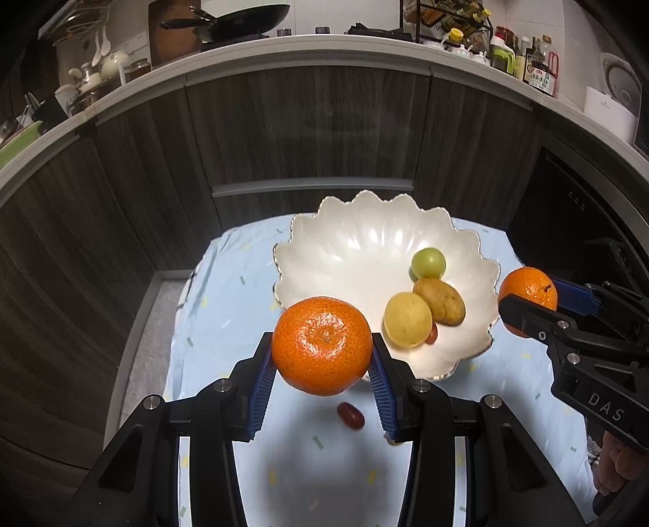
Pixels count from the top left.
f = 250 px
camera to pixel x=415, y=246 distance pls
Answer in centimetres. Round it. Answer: 36 centimetres
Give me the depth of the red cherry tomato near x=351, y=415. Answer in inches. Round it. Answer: 8 inches
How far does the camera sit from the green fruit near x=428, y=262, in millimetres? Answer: 301 millimetres
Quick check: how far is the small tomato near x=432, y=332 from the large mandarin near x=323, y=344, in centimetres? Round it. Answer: 22 centimetres
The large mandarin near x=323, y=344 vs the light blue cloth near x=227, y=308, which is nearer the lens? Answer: the large mandarin
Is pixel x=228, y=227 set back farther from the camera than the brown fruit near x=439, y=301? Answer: yes
